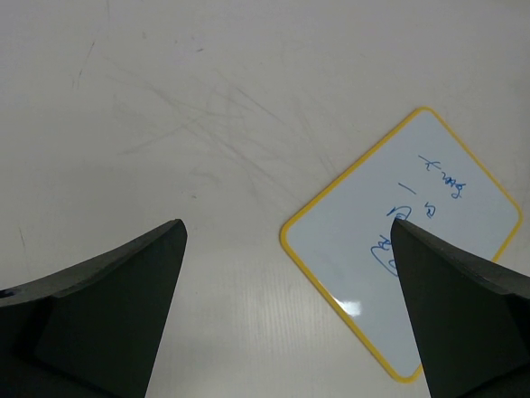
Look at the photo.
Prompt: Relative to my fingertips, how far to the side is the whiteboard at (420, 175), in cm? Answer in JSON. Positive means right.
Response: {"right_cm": 16.7}

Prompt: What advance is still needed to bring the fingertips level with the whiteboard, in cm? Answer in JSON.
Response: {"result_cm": 21.6}

